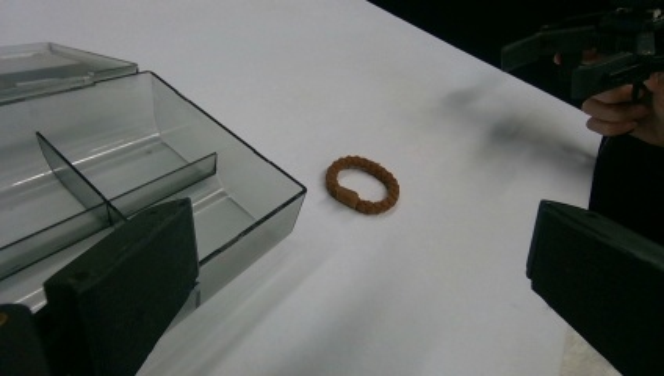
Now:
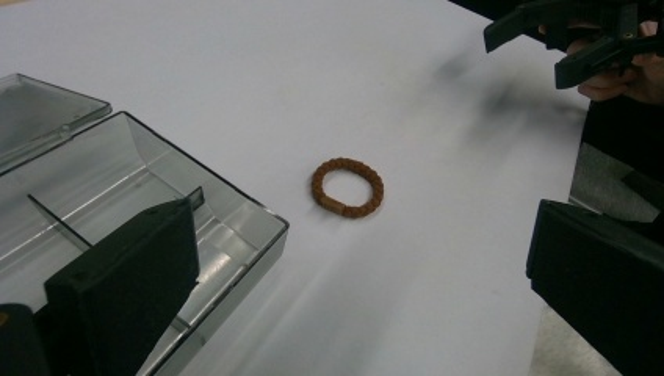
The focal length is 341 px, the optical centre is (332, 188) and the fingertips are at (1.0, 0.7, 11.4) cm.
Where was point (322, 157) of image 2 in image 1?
[338, 154]
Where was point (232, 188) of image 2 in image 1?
[251, 150]
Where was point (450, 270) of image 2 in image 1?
[466, 277]
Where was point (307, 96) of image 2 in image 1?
[326, 102]
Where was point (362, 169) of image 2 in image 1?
[378, 170]
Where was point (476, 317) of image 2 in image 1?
[495, 328]
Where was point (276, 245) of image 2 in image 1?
[290, 208]
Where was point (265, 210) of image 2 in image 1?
[282, 173]
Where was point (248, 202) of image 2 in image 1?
[265, 165]
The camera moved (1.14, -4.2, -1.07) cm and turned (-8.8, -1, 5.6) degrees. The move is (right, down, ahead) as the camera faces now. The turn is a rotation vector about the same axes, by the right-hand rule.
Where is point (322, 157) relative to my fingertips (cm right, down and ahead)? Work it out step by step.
Same point in image 1: (338, 154)
Lens distortion: small
Without the rotation = (338, 154) rotated by (8.8, 1, -5.6) degrees = (338, 99)
Disparity in y = 99 - 157 = -58 px
Pixels from centre = 99 - 188 = -89 px
Depth = (focal length × move down - pixels from centre × move ahead) / disparity = (341 × (-4.2) - (-89) × (-1.07)) / (-58) = (-1432.2 - 95.23) / (-58) = -1527.43 / (-58) = 26.3 cm
Right of the camera = (x - centre x) × depth / focal length = (322 - 332) × 26.3 / 341 = -0.8 cm
Down from the camera = (y - centre y) × depth / focal length = (157 - 188) × 26.3 / 341 = -2.4 cm
From the fingertips = (right, down, depth) - fingertips = (-0.8, -2.4, 26.3) - (1.0, 0.7, 11.4) = (-1.8, -3.1, 14.9) cm
Would the fingertips close on that exact spot? no
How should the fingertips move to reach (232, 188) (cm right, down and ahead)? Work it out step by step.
Same point in image 1: (251, 150)
Lens distortion: small
Without the rotation = (251, 150) rotated by (8.8, 1, -5.6) degrees = (249, 104)
Disparity in y = 104 - 188 = -84 px
Pixels from centre = 104 - 188 = -84 px
Depth = (focal length × move down - pixels from centre × move ahead) / disparity = (341 × (-4.2) - (-84) × (-1.07)) / (-84) = (-1432.2 - 89.88) / (-84) = -1522.08 / (-84) = 18.1 cm
Right of the camera = (x - centre x) × depth / focal length = (232 - 332) × 18.1 / 341 = -5.3 cm
Down from the camera = (y - centre y) × depth / focal length = (188 - 188) × 18.1 / 341 = 0.0 cm
From the fingertips = (right, down, depth) - fingertips = (-5.3, 0.0, 18.1) - (1.0, 0.7, 11.4) = (-6.3, -0.7, 6.7) cm
Would the fingertips close on that exact spot? no
